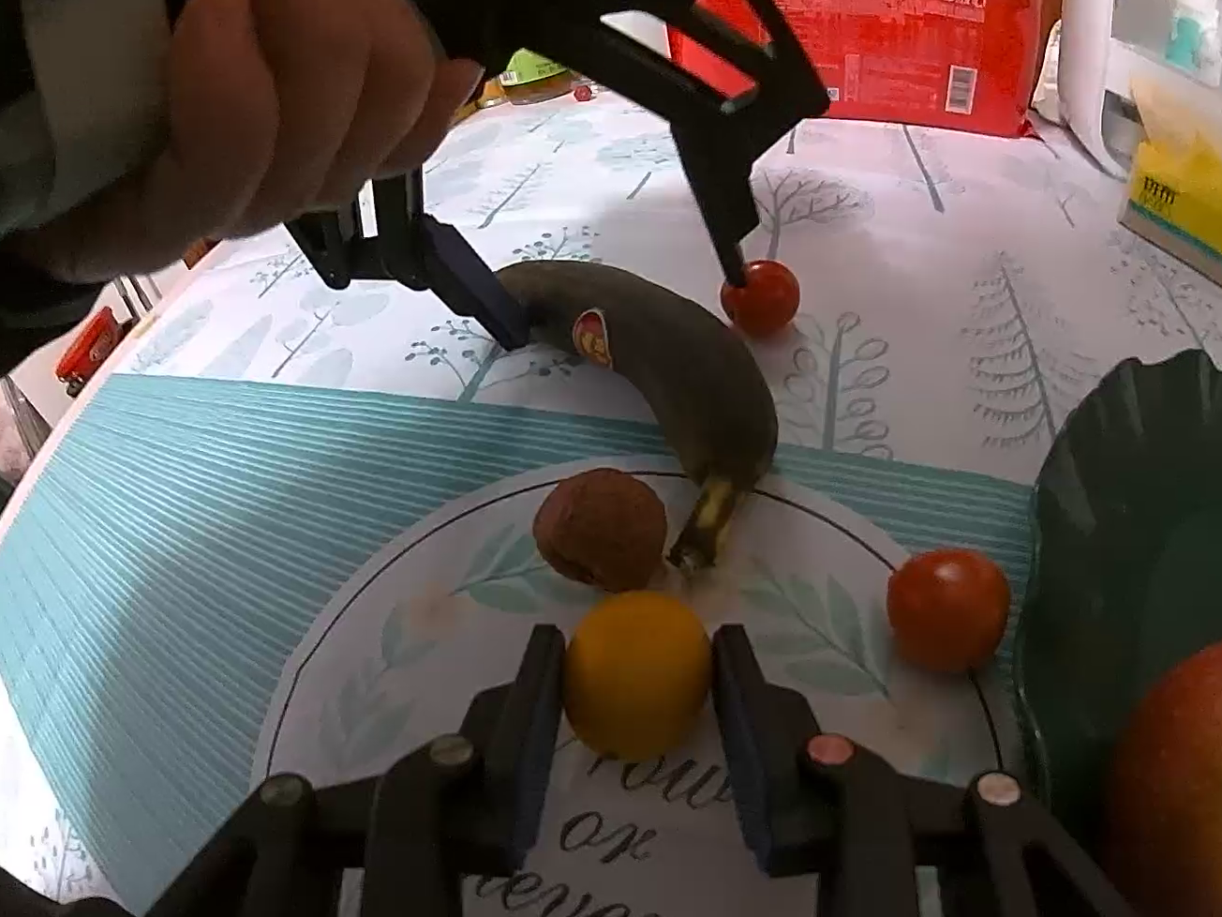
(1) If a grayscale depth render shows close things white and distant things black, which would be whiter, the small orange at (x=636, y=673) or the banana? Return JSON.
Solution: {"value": "the small orange"}
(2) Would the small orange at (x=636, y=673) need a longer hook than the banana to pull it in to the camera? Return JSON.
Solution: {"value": "no"}
